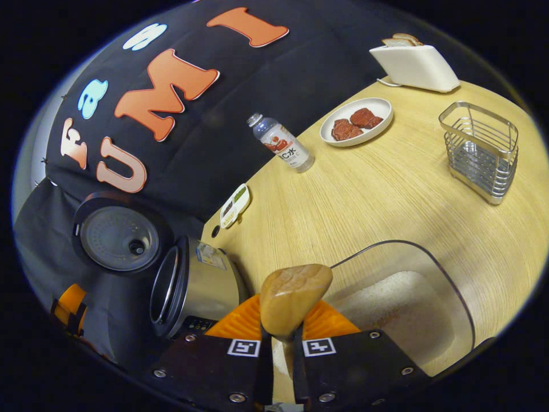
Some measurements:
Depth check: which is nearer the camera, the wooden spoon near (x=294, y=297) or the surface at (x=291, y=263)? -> The wooden spoon near (x=294, y=297).
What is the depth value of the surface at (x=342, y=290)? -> 21.2 centimeters.
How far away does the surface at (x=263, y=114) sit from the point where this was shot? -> 58.7 centimeters.
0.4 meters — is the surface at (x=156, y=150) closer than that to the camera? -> No.
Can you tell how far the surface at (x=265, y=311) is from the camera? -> 8.4 centimeters.
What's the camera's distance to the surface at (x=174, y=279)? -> 24.5 centimeters.
